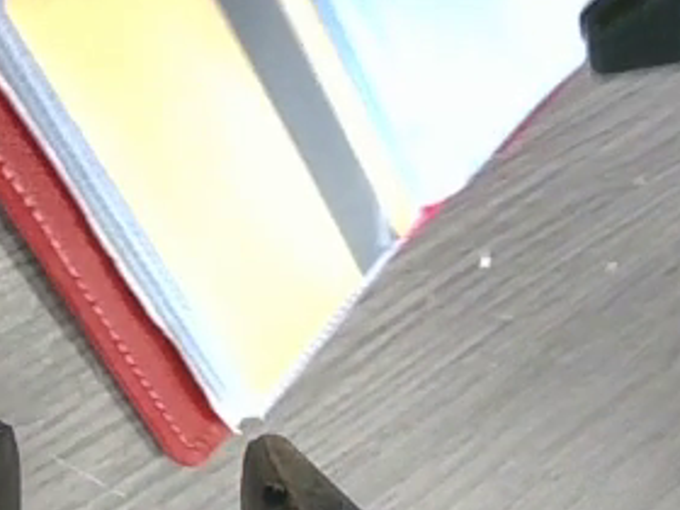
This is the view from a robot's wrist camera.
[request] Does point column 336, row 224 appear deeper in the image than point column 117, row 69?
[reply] Yes
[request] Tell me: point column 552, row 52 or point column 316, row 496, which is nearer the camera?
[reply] That's point column 316, row 496.
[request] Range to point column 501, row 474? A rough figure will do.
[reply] I'd estimate 267mm.
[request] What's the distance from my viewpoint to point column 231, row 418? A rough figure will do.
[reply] Depth: 193mm.
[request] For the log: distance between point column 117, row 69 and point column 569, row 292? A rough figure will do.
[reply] It comes to 148mm.
